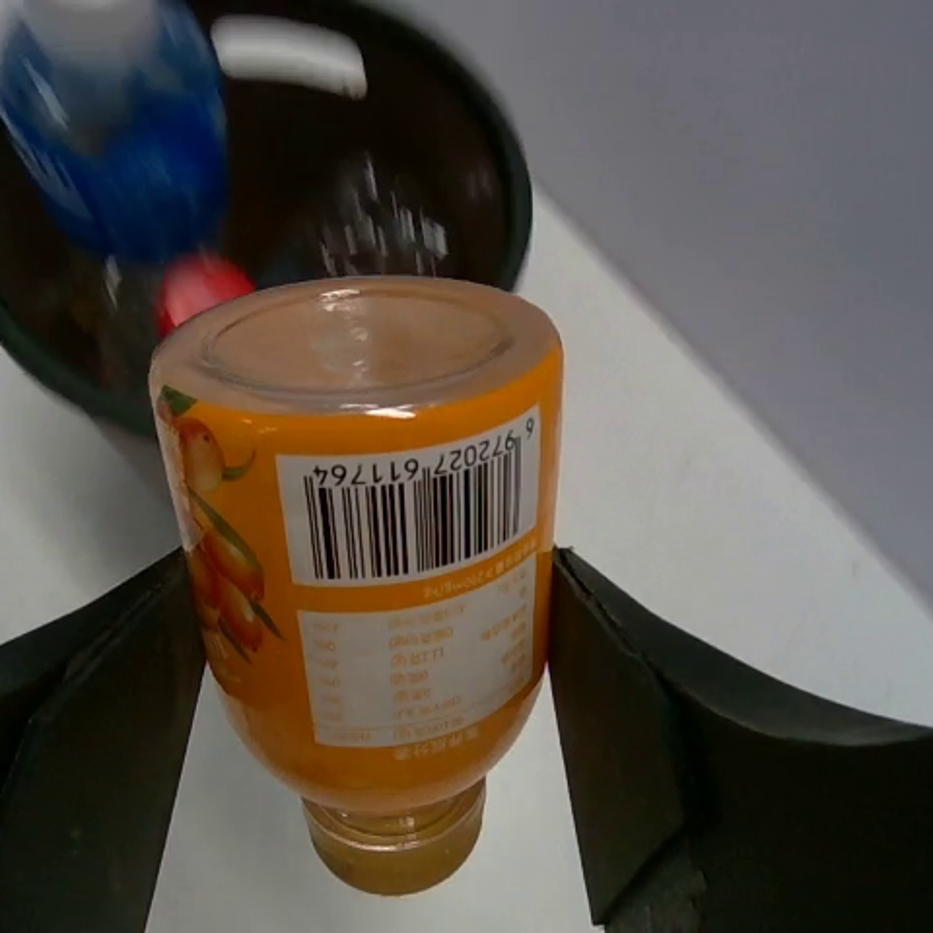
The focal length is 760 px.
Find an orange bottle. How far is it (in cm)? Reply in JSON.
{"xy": [358, 428], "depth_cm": 9.1}
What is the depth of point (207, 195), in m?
0.25
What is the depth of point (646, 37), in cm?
43.4
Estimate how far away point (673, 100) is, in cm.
44.5
